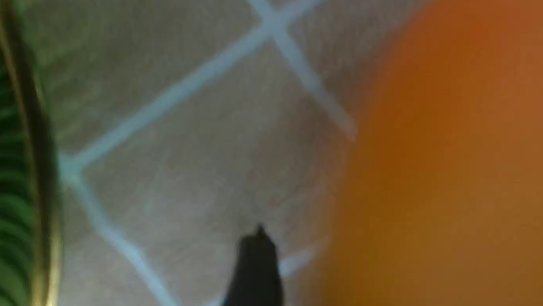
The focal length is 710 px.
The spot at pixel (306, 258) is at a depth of 13.5 cm.
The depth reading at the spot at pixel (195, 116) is 12.8 cm.
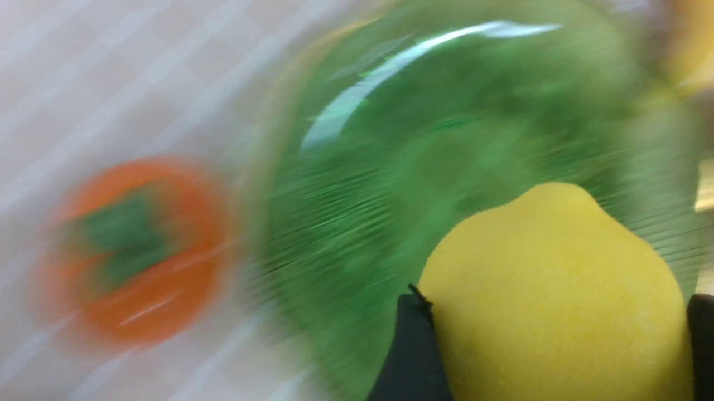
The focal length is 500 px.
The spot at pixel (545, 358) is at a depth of 9.1 cm.
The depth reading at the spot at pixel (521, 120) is 32.0 cm.
